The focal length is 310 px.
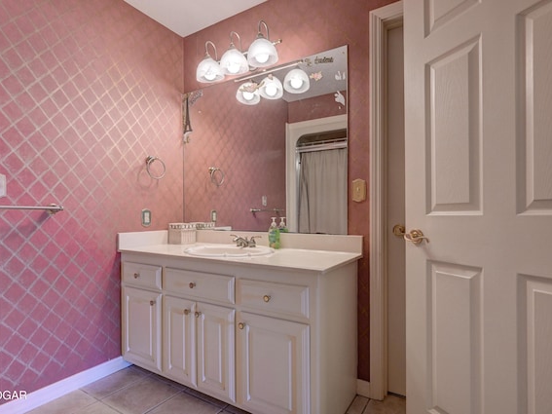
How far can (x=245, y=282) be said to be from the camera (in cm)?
148

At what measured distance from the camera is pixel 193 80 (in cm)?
245

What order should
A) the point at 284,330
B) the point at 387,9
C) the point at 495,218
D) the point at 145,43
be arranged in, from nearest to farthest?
the point at 495,218, the point at 284,330, the point at 387,9, the point at 145,43

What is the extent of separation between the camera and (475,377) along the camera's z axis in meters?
1.13

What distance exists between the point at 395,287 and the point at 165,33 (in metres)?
2.40

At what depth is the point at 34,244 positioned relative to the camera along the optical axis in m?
1.63

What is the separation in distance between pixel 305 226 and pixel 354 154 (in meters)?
0.52

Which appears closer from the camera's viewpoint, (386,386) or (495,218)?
(495,218)

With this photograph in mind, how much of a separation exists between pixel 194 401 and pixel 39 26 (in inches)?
86.7

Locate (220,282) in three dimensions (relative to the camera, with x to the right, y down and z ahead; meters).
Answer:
(-0.28, 0.38, 1.56)

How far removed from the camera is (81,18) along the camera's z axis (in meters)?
1.83

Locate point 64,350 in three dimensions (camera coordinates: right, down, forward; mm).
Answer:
(-1214, 822, 1748)

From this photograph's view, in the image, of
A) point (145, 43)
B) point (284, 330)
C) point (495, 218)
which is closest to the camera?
point (495, 218)

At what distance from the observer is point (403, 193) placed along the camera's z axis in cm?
176

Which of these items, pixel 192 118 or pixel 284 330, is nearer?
pixel 284 330

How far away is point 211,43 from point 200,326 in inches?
76.9

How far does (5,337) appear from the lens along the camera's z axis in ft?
4.97

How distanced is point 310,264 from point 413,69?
94 cm

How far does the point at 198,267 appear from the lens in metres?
1.65

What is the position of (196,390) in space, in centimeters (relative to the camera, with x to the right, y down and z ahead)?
(-45, 102, 172)

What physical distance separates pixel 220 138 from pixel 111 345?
1.59 m

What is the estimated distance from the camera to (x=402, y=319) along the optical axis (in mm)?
1757

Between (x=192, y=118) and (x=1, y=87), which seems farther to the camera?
(x=192, y=118)
